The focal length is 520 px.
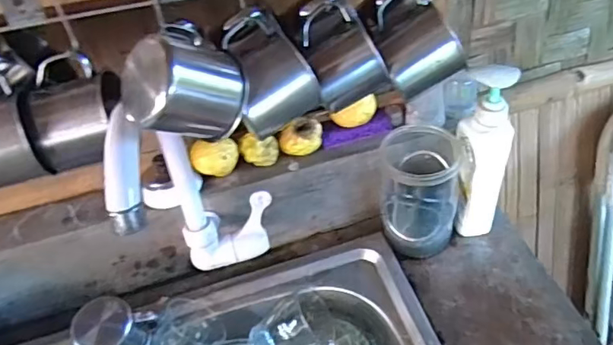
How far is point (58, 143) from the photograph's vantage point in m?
0.39

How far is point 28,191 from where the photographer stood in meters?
0.67

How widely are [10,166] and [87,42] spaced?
0.27 metres

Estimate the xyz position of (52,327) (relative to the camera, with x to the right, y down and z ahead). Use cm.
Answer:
(-32.9, 20.2, 69.7)

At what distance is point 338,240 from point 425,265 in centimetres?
12.7

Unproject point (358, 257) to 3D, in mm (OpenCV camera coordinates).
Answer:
(69, 113, 678)

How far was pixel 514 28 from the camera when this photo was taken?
2.372ft

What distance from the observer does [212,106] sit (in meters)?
0.37

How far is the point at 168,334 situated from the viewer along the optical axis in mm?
615

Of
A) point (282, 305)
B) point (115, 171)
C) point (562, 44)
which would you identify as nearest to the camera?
point (115, 171)

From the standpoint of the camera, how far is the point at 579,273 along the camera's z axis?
3.047 feet

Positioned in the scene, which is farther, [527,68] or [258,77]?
[527,68]

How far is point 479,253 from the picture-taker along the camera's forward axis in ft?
2.21

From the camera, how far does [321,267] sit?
690 mm

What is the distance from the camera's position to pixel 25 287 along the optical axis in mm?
657

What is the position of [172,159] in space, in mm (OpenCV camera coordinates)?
(-136, -13, 535)

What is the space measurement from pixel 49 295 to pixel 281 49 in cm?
47.4

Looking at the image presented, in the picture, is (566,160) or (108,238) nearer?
(108,238)

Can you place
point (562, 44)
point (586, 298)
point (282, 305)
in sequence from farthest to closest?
point (586, 298)
point (562, 44)
point (282, 305)

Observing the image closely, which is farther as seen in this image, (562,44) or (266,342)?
(562,44)

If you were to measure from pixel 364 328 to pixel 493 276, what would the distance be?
0.18 meters

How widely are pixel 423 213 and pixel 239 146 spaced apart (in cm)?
24.5

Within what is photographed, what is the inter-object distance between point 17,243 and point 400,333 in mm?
464
